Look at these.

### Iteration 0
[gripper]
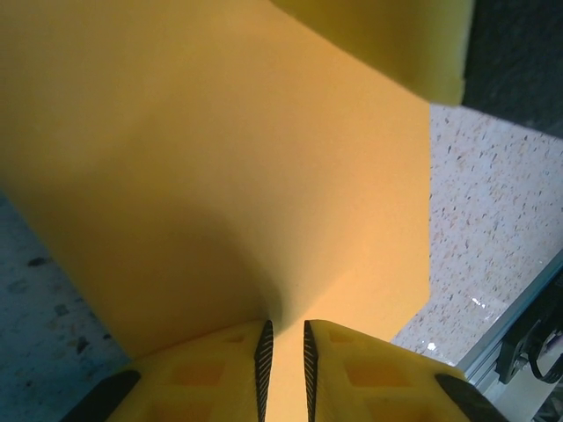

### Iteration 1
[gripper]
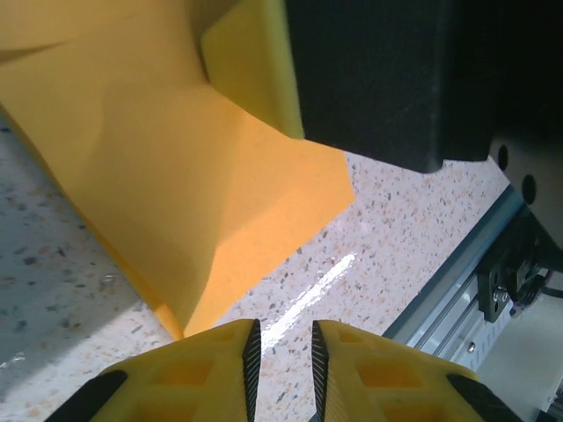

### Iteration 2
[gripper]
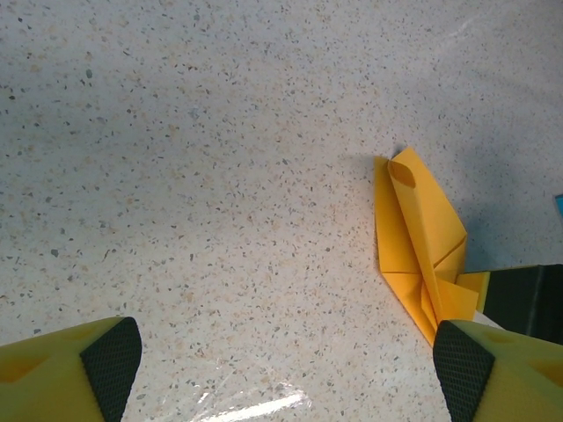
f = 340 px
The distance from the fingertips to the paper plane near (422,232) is 9 in.
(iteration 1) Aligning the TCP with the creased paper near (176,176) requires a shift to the left.
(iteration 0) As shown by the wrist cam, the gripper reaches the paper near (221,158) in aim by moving up.
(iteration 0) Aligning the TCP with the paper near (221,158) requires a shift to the left.
